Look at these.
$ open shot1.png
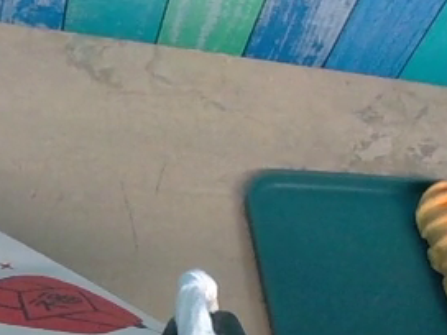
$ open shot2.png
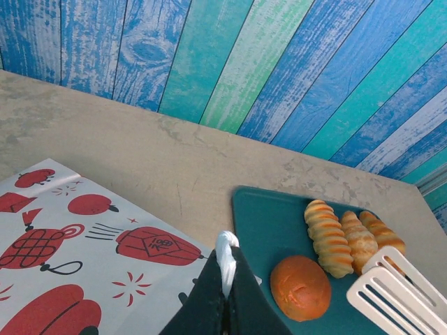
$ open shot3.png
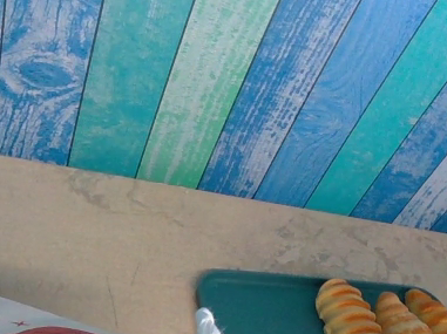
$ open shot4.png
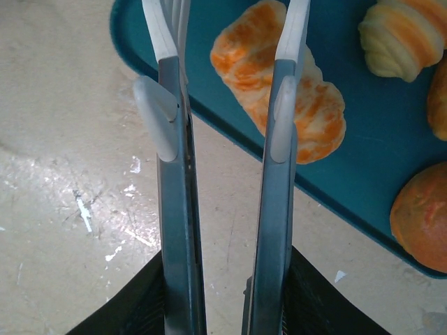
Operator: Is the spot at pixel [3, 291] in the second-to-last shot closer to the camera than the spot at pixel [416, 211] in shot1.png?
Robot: Yep.
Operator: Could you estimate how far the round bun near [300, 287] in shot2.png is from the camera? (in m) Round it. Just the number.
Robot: 0.39
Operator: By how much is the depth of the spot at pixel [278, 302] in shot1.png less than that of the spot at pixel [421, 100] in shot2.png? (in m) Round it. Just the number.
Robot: 0.14
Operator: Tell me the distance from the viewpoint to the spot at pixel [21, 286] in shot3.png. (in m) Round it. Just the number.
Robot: 0.44
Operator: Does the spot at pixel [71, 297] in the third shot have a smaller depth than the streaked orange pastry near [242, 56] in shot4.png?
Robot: Nope.
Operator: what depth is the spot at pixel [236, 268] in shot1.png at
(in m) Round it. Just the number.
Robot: 0.49
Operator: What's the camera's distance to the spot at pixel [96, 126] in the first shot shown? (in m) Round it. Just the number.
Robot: 0.53
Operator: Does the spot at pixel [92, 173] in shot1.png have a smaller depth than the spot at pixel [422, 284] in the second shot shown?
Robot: Nope.
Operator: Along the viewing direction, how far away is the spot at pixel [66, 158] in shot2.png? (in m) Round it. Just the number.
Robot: 0.42
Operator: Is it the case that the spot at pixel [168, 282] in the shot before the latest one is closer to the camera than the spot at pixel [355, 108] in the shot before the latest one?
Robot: Yep.
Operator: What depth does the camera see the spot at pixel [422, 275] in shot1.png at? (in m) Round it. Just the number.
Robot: 0.54
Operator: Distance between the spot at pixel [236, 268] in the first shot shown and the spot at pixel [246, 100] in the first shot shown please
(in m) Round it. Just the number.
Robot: 0.18
